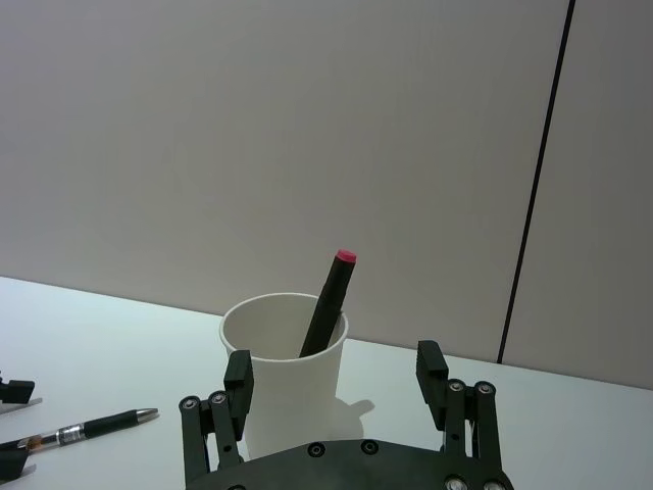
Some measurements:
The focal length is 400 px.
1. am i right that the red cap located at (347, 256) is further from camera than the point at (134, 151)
no
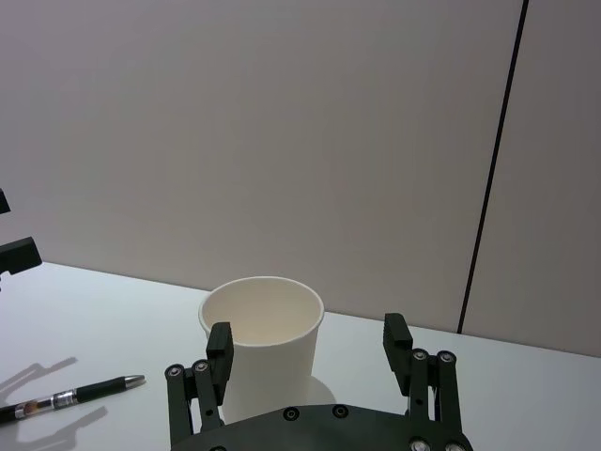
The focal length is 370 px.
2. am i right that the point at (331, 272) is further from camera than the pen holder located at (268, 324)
yes
